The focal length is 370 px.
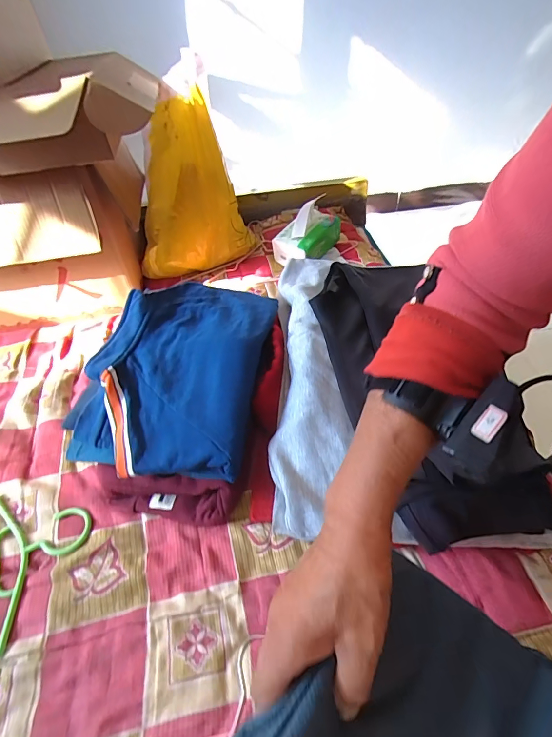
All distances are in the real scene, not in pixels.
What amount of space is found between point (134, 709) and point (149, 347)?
388 millimetres

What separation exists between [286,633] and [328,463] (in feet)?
0.698

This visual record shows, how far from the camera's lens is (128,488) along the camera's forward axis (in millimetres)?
466

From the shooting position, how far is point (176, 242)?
0.785 meters

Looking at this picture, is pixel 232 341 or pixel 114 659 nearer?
pixel 114 659

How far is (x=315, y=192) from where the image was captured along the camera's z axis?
0.989m

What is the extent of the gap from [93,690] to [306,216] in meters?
0.827

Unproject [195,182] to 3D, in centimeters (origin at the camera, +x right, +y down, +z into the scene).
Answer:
(-16.2, -37.4, 74.3)

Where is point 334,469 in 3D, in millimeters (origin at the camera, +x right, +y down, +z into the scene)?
(67, 115, 422)

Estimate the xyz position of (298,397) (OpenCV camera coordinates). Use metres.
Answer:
(0.028, 0.037, 0.472)

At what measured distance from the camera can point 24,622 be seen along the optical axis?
39.5cm

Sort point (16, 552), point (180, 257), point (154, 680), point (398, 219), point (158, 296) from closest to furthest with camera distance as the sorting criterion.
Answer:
point (154, 680)
point (16, 552)
point (158, 296)
point (180, 257)
point (398, 219)

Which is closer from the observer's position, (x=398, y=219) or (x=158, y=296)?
(x=158, y=296)

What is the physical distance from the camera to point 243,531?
1.472ft

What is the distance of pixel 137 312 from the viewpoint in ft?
1.766

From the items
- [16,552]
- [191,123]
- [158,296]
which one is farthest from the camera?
[191,123]

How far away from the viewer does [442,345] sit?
0.261 meters

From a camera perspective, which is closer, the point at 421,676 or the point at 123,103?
the point at 421,676

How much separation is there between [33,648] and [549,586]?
533 mm

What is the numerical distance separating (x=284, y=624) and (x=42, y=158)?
1.901ft

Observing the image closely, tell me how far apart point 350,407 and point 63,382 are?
0.488 metres

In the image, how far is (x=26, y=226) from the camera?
0.575 m

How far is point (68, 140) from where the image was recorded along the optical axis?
0.449m
